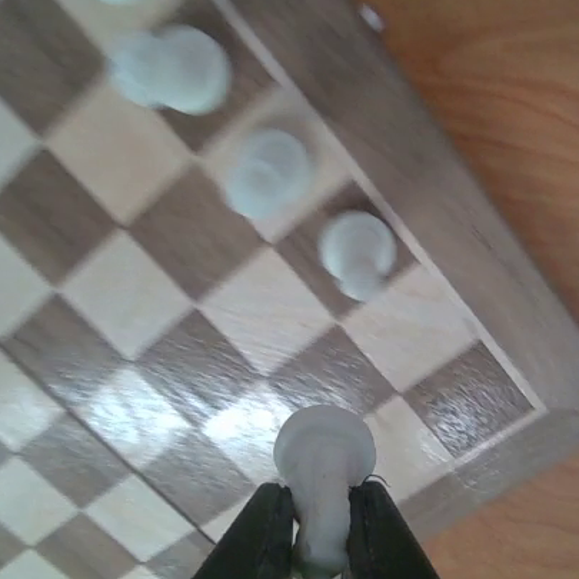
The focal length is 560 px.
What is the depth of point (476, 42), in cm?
16.0
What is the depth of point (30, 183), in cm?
15.6
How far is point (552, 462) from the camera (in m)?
0.182
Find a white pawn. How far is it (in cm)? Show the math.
Position in the image: (356, 248)
Edges: (336, 217), (382, 284)
Span in the image = sqrt((382 - 336)^2 + (284 - 217)^2) = 81 px
Physical span: about 2.3 cm
Depth = focal length * physical span / span in the image = 560 * 2.3 / 81 = 15.9 cm
